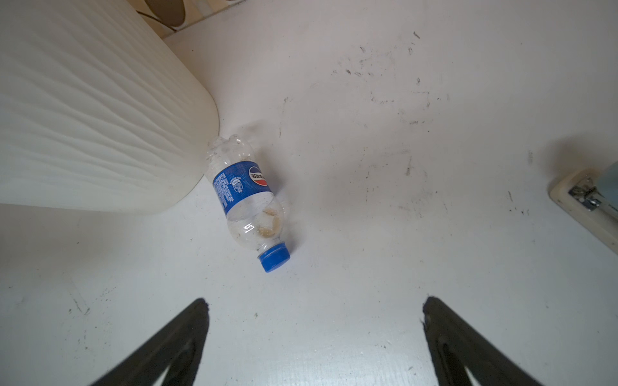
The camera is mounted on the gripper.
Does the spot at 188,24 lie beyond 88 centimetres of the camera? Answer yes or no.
no

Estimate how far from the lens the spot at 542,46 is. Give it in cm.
Somewhere near 25.0 centimetres.

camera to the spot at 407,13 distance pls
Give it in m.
0.306 metres from the camera.

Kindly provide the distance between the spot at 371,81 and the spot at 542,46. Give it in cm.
Somewhere around 19.3 centimetres.

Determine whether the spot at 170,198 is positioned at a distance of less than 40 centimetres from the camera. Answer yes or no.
yes

